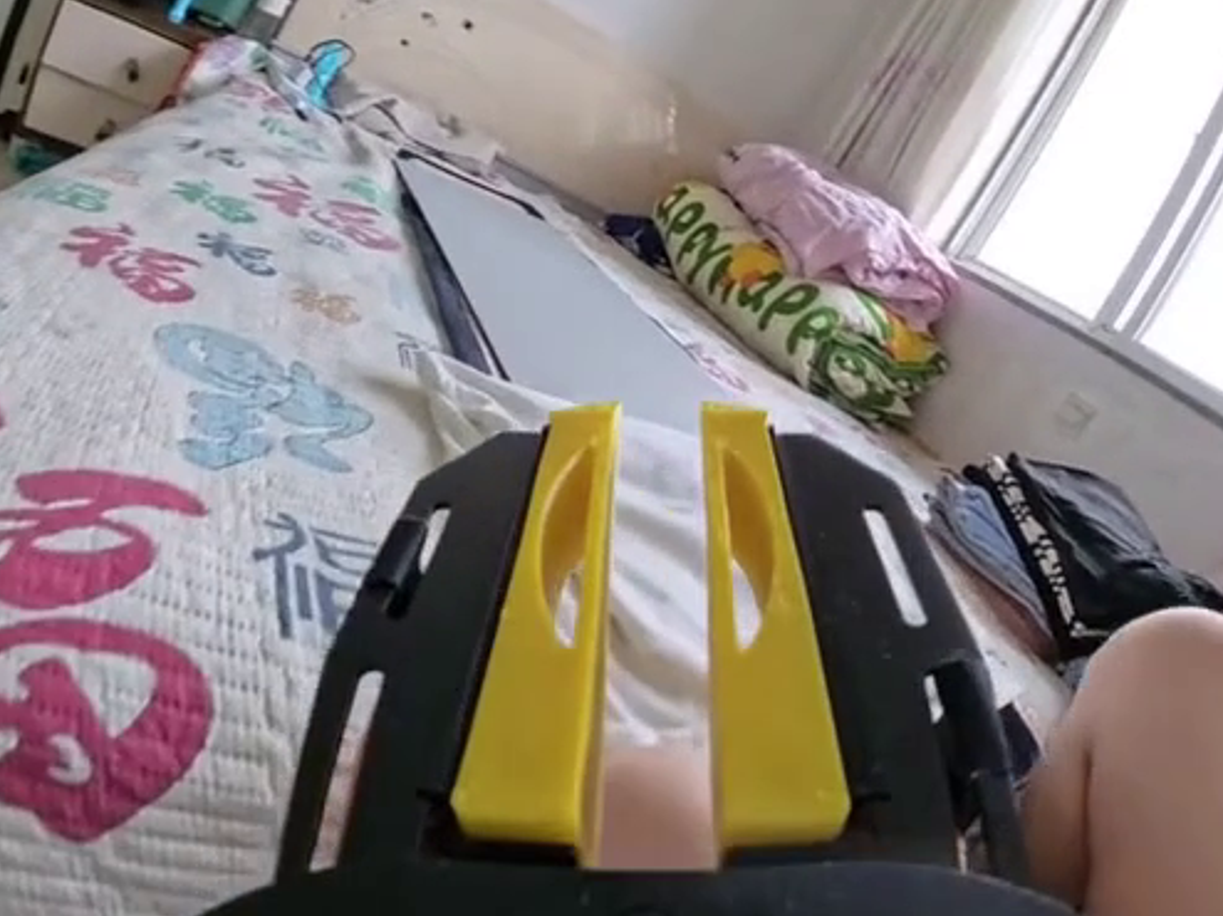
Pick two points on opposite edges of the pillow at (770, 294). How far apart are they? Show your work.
Physical span ≈ 126.6 cm
Edge pixels: (657, 214), (916, 397)
Span in the image = √((916 − 657)² + (397 − 214)²) = 317 px
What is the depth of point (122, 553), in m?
0.30
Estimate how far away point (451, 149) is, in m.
2.37
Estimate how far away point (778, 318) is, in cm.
223.1
